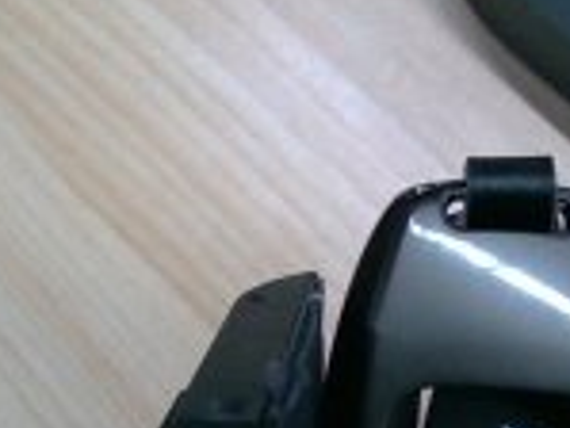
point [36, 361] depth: 9 inches
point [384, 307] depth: 3 inches
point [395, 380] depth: 3 inches
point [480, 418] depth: 3 inches
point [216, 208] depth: 9 inches
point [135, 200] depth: 9 inches
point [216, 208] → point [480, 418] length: 6 inches
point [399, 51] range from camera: 9 inches
